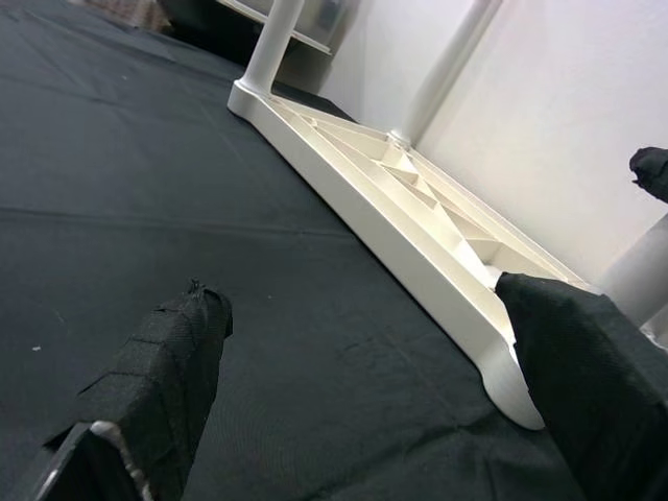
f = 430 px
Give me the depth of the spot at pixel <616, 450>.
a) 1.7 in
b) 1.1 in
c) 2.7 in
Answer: c) 2.7 in
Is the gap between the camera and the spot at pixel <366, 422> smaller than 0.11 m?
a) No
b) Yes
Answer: a) No
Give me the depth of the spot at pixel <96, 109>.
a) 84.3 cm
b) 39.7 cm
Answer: b) 39.7 cm
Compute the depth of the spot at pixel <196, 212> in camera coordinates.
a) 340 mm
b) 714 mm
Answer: a) 340 mm
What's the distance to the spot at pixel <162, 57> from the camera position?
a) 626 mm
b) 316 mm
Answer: a) 626 mm
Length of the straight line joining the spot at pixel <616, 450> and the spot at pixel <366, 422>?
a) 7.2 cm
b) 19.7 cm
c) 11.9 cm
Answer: b) 19.7 cm
